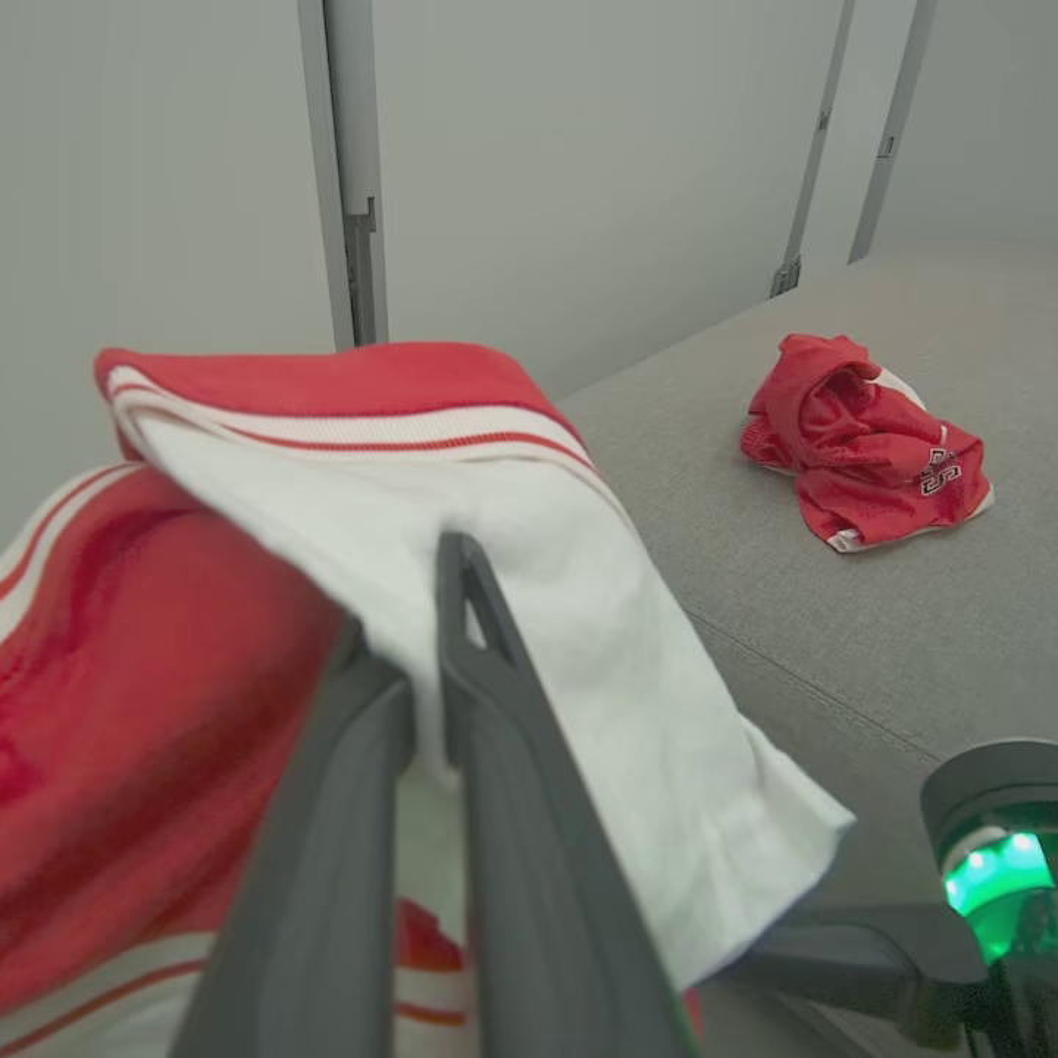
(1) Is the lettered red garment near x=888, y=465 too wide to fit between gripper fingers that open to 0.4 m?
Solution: nope
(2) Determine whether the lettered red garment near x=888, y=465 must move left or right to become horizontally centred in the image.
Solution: left
